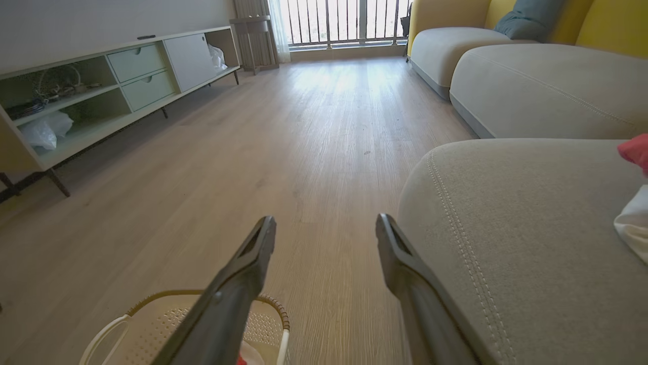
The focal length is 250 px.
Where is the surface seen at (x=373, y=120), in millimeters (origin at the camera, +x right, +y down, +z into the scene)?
(283, -355, 1435)

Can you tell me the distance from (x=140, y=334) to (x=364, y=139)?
1.083 meters

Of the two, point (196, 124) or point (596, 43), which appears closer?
point (596, 43)

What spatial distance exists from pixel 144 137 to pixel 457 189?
5.825 feet

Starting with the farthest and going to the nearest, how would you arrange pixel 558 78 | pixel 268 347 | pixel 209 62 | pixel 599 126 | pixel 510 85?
pixel 209 62 → pixel 510 85 → pixel 558 78 → pixel 599 126 → pixel 268 347

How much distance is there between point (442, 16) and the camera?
2.143m

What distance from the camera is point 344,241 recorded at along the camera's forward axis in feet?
2.362

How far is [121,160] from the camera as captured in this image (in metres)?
1.279

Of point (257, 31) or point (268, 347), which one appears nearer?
point (268, 347)

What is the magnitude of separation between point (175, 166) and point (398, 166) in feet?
3.339

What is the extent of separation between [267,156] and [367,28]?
278.0cm

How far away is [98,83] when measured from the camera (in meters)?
1.198

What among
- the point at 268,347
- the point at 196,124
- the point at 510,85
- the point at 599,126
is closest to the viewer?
the point at 268,347

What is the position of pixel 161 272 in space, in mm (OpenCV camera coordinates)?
(-448, 247, 680)

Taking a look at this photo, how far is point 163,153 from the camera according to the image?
4.297ft

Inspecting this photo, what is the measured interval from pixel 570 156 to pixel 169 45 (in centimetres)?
190.7

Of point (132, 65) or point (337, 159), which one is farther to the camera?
point (132, 65)

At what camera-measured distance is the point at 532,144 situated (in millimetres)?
365

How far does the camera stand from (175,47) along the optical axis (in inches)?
61.03

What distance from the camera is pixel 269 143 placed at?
128.8 centimetres

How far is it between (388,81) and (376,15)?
5.036 feet

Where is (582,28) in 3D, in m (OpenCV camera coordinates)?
(1.261, -0.754, 1.145)

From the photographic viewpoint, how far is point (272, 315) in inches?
15.95
